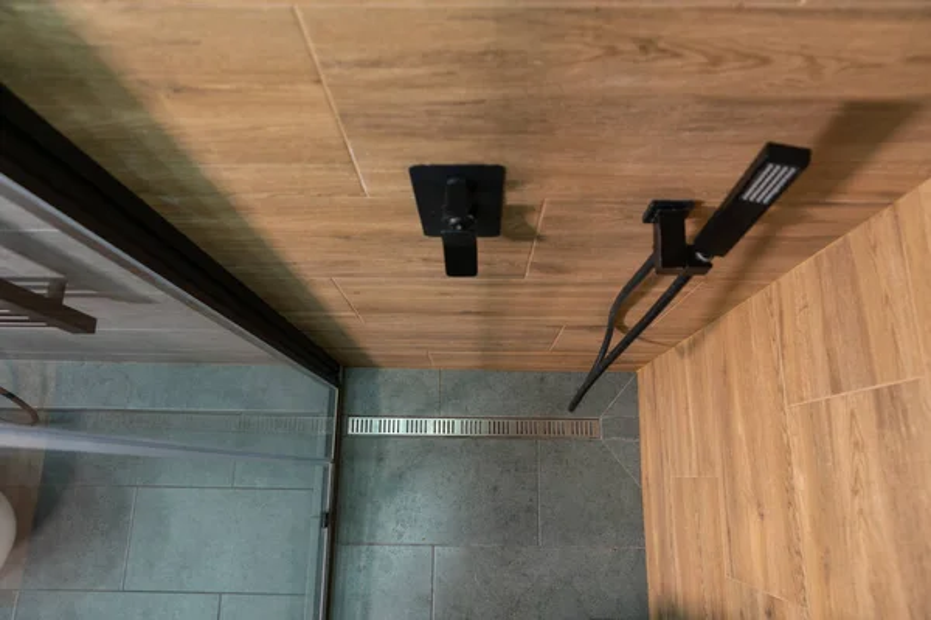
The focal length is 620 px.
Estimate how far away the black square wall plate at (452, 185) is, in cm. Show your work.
Opposite edges: (413, 192), (504, 192)
Actual span ≈ 13.8 cm
Span in the image = 504 - 413 = 91 px
Depth = focal length * actual span / span in the image = 620 * 13.8 / 91 = 94.0 cm
